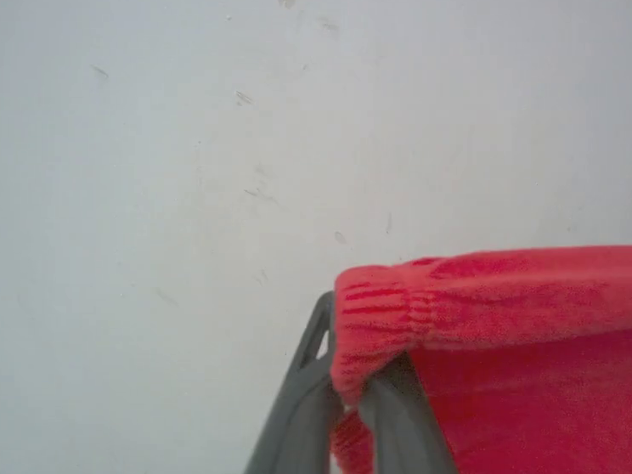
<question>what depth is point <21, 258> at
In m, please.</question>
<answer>Point <21, 258> sits about 0.429 m away.</answer>
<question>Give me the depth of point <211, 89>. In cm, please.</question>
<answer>About 41.5 cm from the camera.</answer>
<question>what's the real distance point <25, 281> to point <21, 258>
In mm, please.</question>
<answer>I'd say 24 mm.</answer>
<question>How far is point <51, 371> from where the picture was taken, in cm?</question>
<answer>Around 46.9 cm.</answer>
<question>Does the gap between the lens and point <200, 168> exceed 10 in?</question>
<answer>yes</answer>
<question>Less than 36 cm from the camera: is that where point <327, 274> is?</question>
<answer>no</answer>
